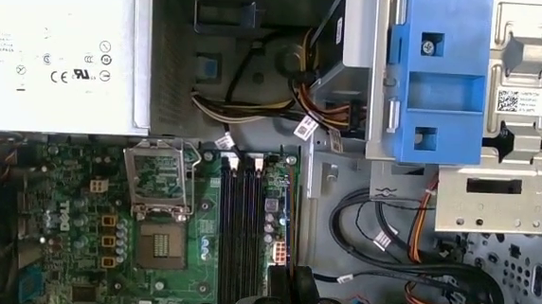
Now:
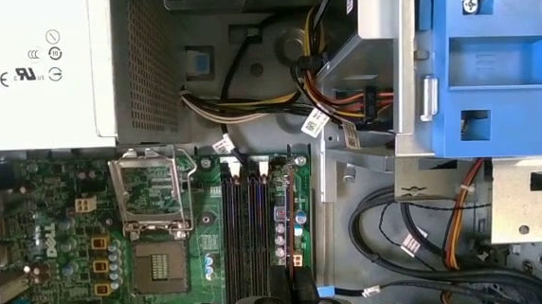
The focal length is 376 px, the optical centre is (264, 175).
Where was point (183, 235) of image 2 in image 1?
[183, 218]
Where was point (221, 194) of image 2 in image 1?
[220, 184]
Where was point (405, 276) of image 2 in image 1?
[375, 266]
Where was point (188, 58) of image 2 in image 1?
[198, 63]
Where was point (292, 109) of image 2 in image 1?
[287, 114]
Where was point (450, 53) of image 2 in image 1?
[410, 83]
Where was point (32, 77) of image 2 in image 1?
[86, 77]
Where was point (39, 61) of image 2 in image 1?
[93, 64]
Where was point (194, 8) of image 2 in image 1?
[217, 33]
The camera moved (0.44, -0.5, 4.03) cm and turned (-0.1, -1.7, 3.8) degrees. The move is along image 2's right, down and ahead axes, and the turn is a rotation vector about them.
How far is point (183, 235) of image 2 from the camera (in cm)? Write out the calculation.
In image 1: (183, 218)
Lens distortion: small
Without the rotation = (183, 218) rotated by (0.1, 1.7, -3.8) degrees = (198, 222)
Shift in x = 198 - 183 = 15 px
Pixels from centre = 198 - 264 = -66 px
Depth = (focal length * move right - pixels from centre * move ahead) / shift = (376 * 0.44 - (-66) * 4.03) / 15 = (165.44 - (-265.98)) / 15 = 431.42 / 15 = 28.8 cm
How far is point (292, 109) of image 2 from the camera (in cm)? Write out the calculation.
In image 1: (287, 114)
Lens distortion: small
Without the rotation = (287, 114) rotated by (0.1, 1.7, -3.8) degrees = (294, 111)
Shift in x = 294 - 292 = 2 px, too small to triangulate
Depth ≈ 28.0 cm
